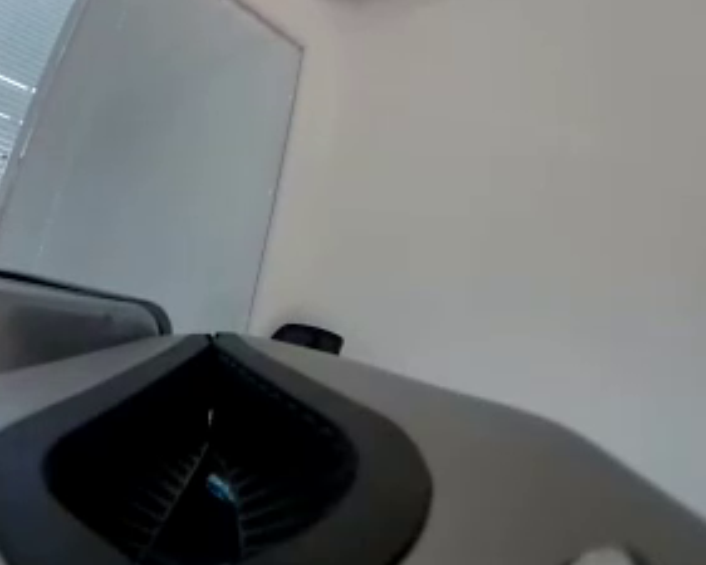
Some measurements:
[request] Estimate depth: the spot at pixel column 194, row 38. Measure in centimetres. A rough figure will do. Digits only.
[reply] 129
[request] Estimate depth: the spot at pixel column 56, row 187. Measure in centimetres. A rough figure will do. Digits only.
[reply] 98
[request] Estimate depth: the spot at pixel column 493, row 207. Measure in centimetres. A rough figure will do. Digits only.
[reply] 163
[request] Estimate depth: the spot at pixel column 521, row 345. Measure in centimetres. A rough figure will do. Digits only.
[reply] 154
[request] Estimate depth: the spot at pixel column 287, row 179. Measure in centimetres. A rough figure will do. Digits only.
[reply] 189
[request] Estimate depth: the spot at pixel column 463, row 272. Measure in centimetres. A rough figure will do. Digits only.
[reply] 169
